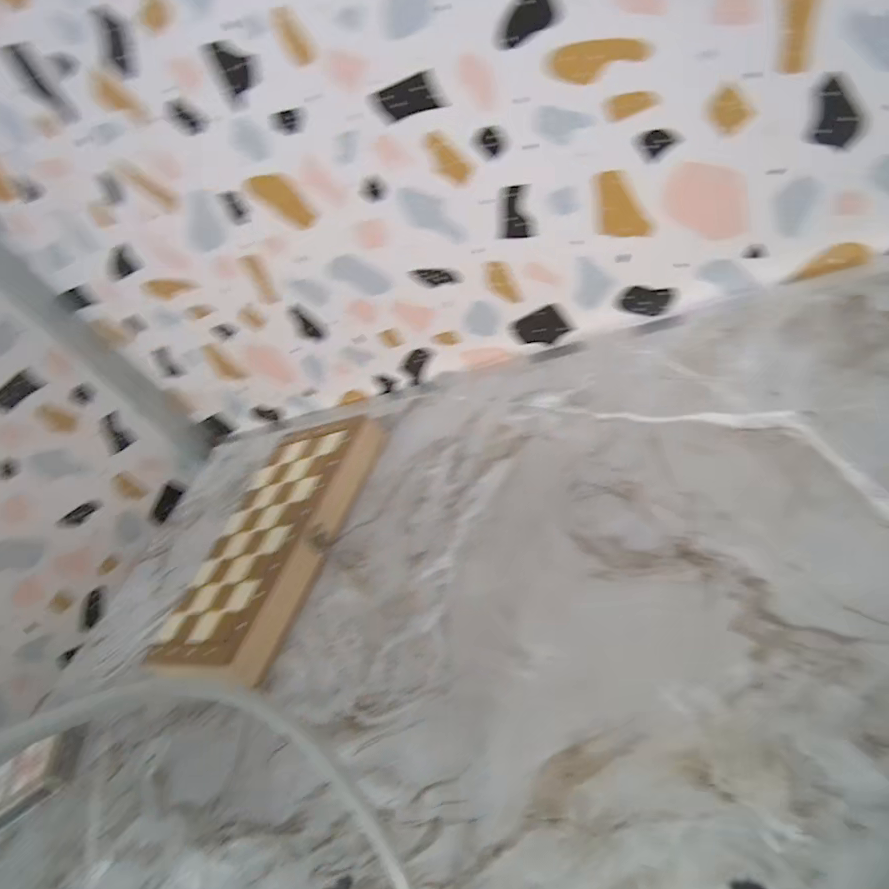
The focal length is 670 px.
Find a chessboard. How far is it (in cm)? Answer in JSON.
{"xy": [225, 628], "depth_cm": 50.5}
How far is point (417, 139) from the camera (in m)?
0.501
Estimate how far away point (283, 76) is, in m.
0.493
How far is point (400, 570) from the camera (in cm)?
49.2
